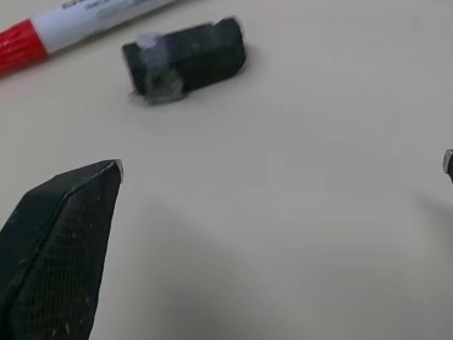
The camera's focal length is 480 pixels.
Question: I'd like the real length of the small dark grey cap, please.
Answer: 0.036 m

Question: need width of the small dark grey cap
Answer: 0.019 m

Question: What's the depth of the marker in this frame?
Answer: 0.162 m

